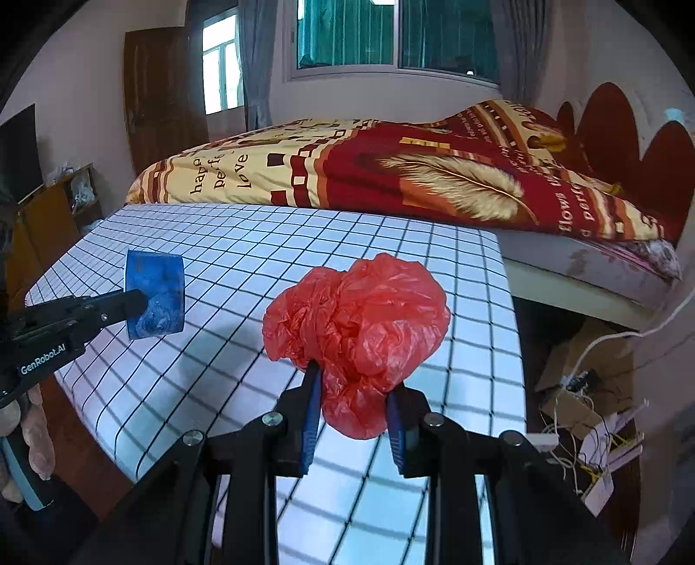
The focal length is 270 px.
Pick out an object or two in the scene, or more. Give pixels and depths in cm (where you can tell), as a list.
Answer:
- wooden cabinet (57,209)
- crumpled red plastic bag (356,317): 9.9 cm

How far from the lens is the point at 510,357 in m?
0.242

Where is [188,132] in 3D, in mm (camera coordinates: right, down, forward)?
(-1650, -1708, 1948)

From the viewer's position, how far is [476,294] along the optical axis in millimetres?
319

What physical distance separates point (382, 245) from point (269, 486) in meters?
0.389

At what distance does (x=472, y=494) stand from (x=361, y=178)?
0.547 m

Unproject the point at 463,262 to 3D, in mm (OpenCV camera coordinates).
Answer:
(170, -56, 374)

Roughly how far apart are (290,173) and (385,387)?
0.567 metres

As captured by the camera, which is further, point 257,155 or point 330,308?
point 257,155

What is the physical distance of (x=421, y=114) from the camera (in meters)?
1.486

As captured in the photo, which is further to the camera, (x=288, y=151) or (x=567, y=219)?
(x=288, y=151)

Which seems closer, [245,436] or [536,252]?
[245,436]

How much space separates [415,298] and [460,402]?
0.514ft

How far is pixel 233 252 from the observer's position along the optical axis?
414 millimetres

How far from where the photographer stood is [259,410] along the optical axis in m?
0.209

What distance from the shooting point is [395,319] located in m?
0.096

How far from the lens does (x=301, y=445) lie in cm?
7.0

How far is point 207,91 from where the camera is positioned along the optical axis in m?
1.867
